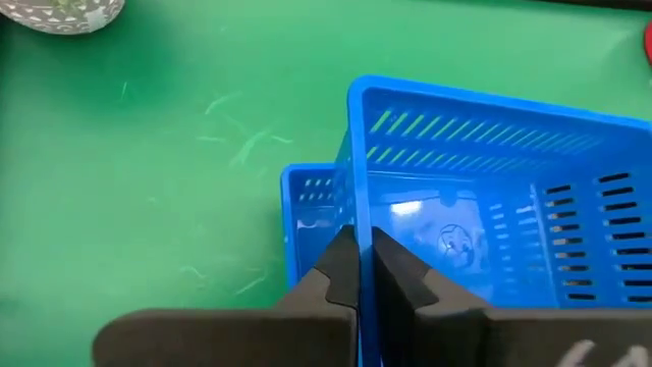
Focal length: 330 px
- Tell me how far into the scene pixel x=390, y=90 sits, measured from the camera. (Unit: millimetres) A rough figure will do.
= 121
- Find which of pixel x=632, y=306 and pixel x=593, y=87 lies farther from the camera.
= pixel x=593, y=87
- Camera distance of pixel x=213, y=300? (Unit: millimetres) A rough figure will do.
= 223
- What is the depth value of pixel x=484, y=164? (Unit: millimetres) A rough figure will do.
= 198
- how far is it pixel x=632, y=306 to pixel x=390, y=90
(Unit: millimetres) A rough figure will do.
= 200
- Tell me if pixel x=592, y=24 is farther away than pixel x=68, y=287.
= Yep
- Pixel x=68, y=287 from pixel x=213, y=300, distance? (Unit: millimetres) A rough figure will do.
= 87
